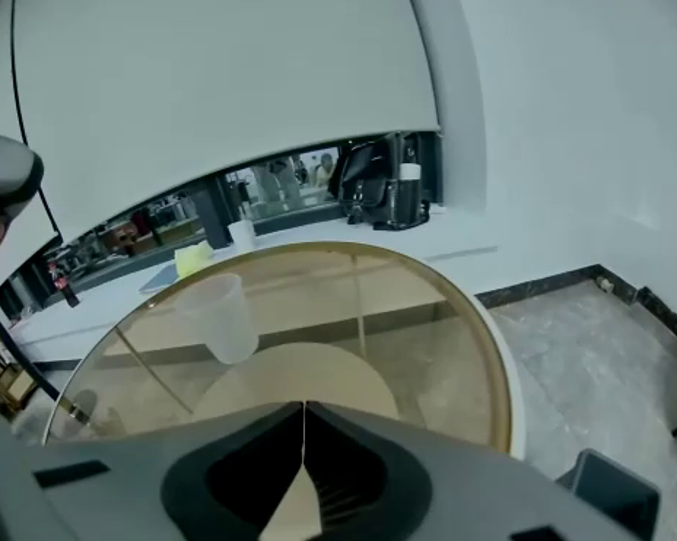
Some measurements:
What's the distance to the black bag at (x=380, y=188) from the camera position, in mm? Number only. 627
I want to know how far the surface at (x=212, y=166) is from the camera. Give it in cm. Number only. 64.3
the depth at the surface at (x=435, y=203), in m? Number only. 0.856
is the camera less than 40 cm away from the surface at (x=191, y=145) no
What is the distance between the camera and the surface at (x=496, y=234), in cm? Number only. 68.3
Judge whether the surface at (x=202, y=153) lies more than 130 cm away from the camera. no
